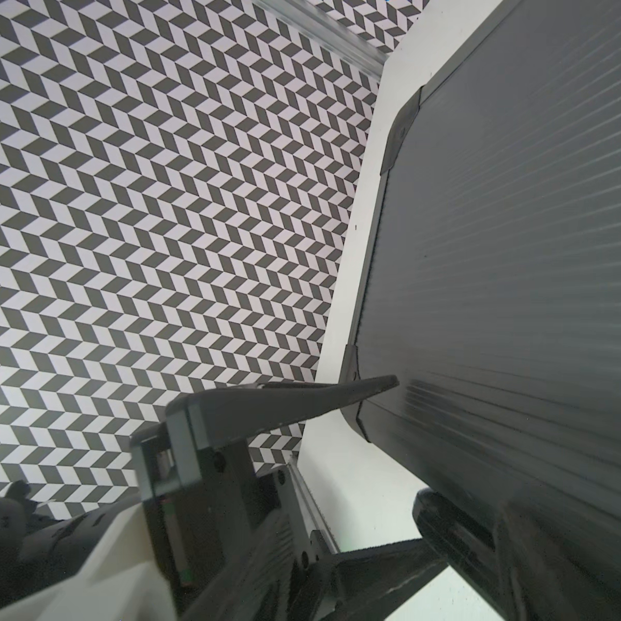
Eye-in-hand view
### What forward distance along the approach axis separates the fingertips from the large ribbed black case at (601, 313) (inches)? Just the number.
1

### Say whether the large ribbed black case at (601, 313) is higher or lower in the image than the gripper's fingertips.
higher

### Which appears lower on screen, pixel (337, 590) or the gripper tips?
pixel (337, 590)

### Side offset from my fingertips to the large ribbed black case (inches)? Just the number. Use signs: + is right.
3

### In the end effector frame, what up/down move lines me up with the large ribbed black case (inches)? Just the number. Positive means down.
-2

